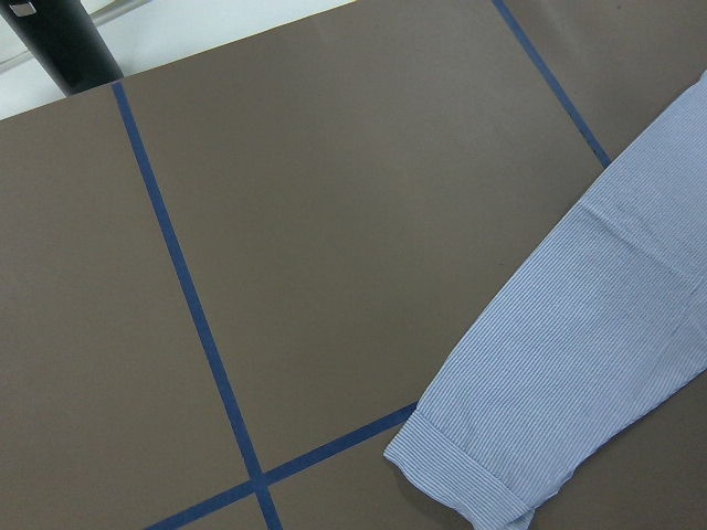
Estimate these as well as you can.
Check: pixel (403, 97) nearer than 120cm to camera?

yep

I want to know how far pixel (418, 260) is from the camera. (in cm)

approximately 45.4cm

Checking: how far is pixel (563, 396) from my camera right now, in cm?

approximately 41.9cm

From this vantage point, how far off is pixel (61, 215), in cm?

approximately 45.9cm

